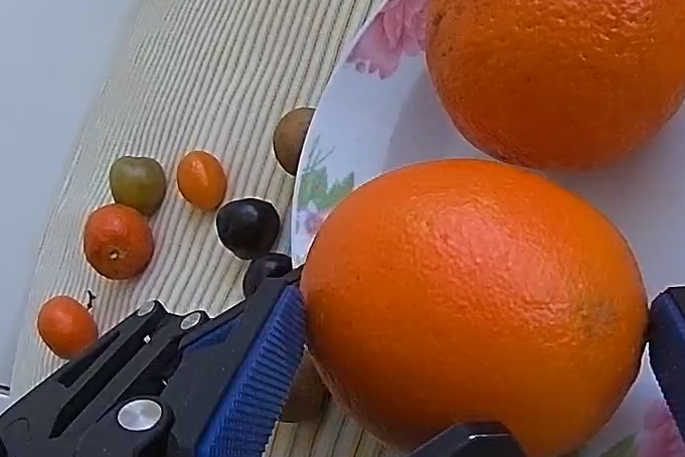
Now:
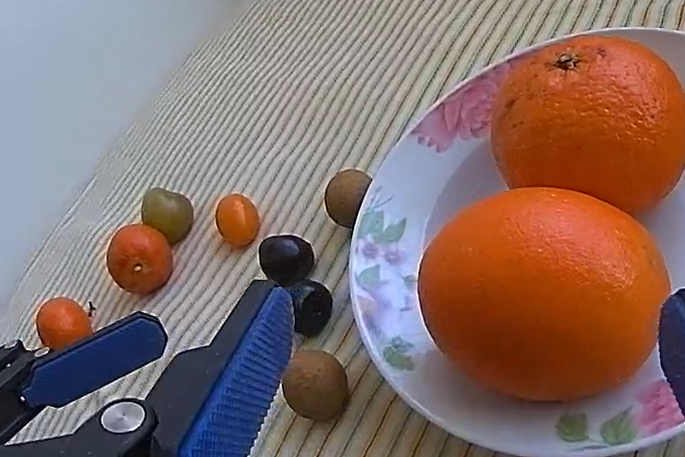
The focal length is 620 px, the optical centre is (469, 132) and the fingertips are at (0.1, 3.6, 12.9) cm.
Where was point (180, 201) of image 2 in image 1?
[147, 166]
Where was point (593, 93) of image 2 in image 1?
out of view
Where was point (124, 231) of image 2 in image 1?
[95, 214]
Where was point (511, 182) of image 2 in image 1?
[455, 127]
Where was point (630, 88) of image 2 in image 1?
out of view
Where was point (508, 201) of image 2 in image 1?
[410, 190]
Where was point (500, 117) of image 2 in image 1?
[430, 38]
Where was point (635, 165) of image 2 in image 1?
[613, 93]
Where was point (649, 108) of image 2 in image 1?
[626, 7]
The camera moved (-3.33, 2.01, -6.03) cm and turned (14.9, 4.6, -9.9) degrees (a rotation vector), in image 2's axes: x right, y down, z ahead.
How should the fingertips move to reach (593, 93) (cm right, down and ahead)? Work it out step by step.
In image 1: out of view, so can't triangulate
Estimated depth ≈ 19.7 cm
Right of the camera = (x − centre x) × depth / focal length = (593 − 469) × 19.7 / 620 = 3.9 cm
Down from the camera = (y − centre y) × depth / focal length = (93 − 132) × 19.7 / 620 = -1.2 cm
From the fingertips = (right, down, depth) − fingertips = (3.9, -1.2, 19.7) − (0.1, 3.6, 12.9) = (3.8, -4.8, 6.8) cm
Between the fingers? no
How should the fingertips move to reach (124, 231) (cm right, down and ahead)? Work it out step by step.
In image 1: (95, 214)
Lens distortion: too large to triangulate
Estimated depth ≈ 29.8 cm
Right of the camera ≈ -18.9 cm
Down from the camera ≈ 5.4 cm
From the fingertips = (right, down, depth) − fingertips = (-18.9, 5.4, 29.8) − (0.1, 3.6, 12.9) = (-19.0, 1.8, 16.9) cm
Between the fingers? no
